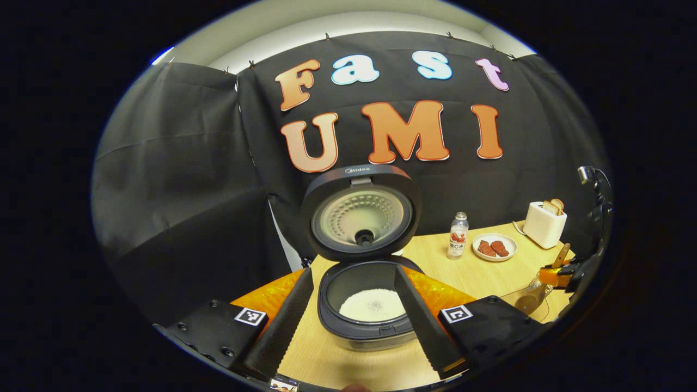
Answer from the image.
1. what depth is the surface at x=320, y=71 at
(in mm) Answer in JSON.
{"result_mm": 644}
2. Between the surface at x=248, y=235 and the surface at x=379, y=254, which is nearer the lens? Answer in JSON.
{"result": "surface at x=379, y=254"}
3. How far into the scene is the surface at x=389, y=308, counting from the camera (mm)? Answer in JSON.
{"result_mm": 340}
4. Order the surface at x=451, y=296 and the surface at x=257, y=133 by distance to the camera: which is closest? Answer in JSON.
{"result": "surface at x=451, y=296"}
5. Depth reading at the surface at x=324, y=74 (mm)? Answer in JSON.
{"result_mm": 646}
